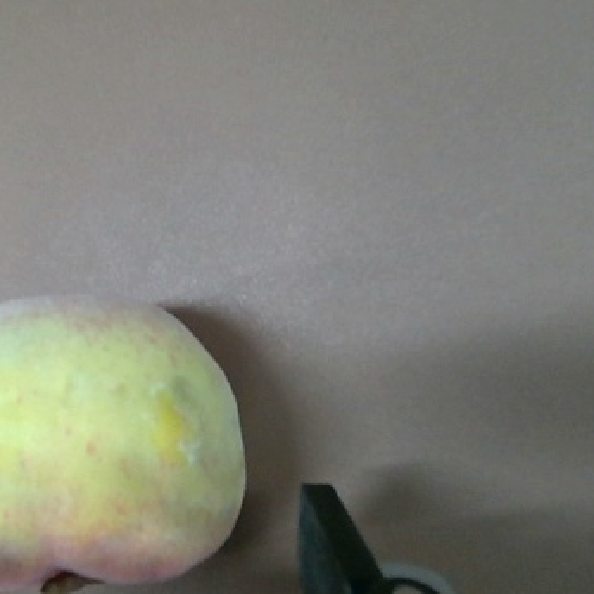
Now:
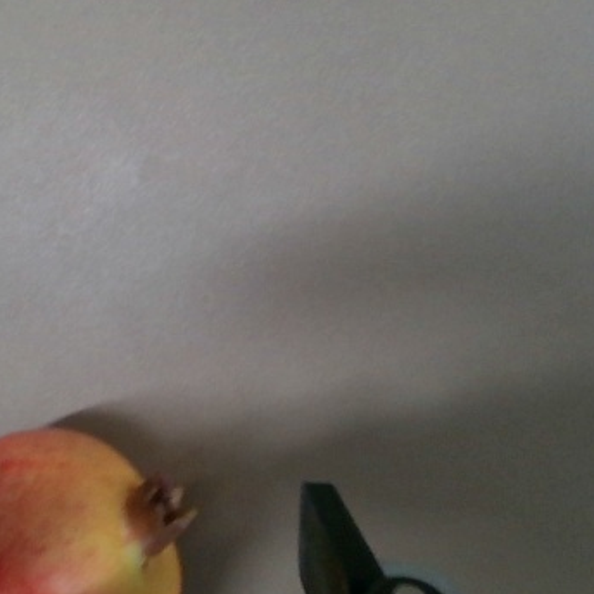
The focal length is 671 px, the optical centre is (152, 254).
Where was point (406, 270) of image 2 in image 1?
[549, 536]
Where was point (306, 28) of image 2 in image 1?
[444, 240]
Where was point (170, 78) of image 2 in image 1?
[286, 274]
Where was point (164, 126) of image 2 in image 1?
[276, 325]
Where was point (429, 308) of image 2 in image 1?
[577, 589]
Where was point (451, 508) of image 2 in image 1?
out of view
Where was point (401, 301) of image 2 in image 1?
[541, 573]
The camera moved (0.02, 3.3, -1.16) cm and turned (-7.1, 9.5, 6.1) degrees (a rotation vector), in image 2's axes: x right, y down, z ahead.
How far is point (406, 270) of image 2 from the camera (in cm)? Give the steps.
Same point in image 1: (549, 536)
Lens distortion: small
With the camera's turn undone = (549, 536) rotated by (7.1, -9.5, -6.1) degrees = (419, 392)
Shift in y = 392 - 270 = 122 px
Pixels from centre = 392 - 254 = 138 px
Depth = (focal length * move down - pixels from centre * move ahead) / shift = (671 * 3.3 - 138 * (-1.16)) / 122 = (2214.3 - (-160.08)) / 122 = 2374.38 / 122 = 19.5 cm
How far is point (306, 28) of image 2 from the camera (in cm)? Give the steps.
Same point in image 1: (444, 240)
Lens distortion: small
With the camera's turn undone = (444, 240) rotated by (7.1, -9.5, -6.1) degrees = (315, 135)
Shift in y = 135 - 28 = 107 px
Pixels from centre = 135 - 254 = -119 px
Depth = (focal length * move down - pixels from centre * move ahead) / shift = (671 * 3.3 - (-119) * (-1.16)) / 107 = (2214.3 - 138.04) / 107 = 2076.26 / 107 = 19.4 cm
